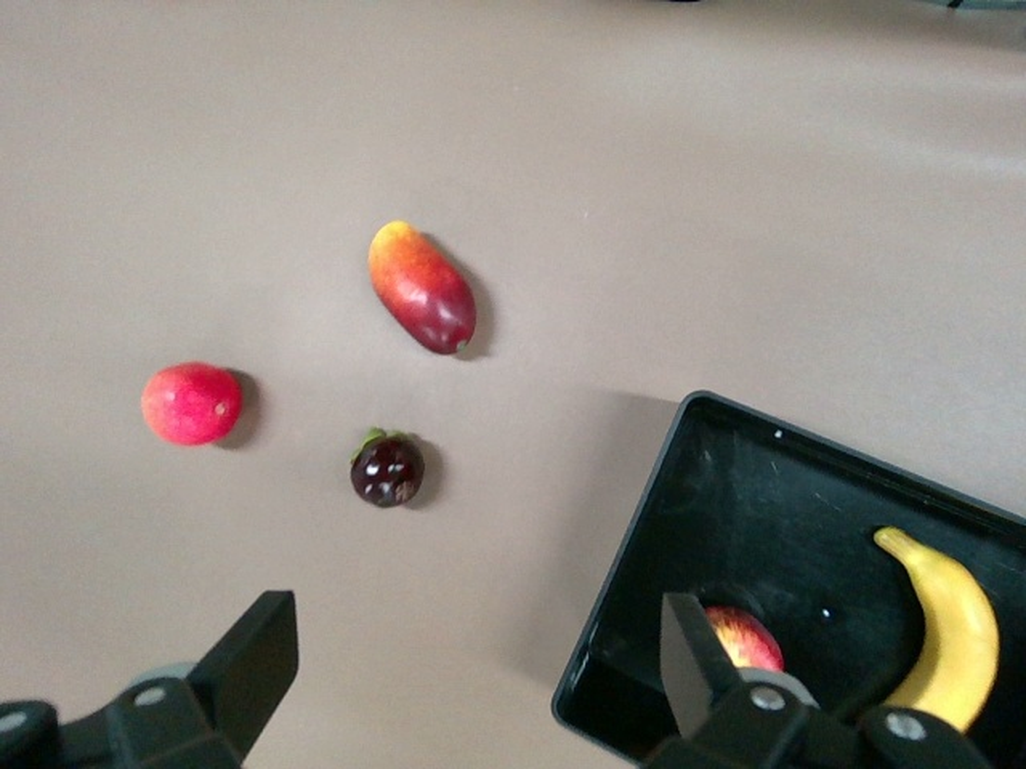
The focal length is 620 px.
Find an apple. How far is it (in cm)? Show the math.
Location: (189, 399)
Edge pixels: (191, 362), (191, 444)
Apparent size = 444 - 362 = 82 px
Actual size ≈ 7.2 cm
Distance from the camera = focal length · actual size / apparent size = 620 · 7.2 / 82 = 54.4 cm
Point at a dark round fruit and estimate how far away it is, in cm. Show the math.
Location: (387, 473)
Edge pixels: (372, 501), (405, 435)
Apparent size = √((405 - 372)² + (501 - 435)²) = 74 px
Actual size ≈ 5.9 cm
Distance from the camera = focal length · actual size / apparent size = 620 · 5.9 / 74 = 49.4 cm
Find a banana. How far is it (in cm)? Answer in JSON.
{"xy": [949, 681], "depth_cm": 41.1}
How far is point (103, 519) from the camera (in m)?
0.62
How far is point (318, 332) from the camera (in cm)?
56.8
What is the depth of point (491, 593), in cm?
52.9
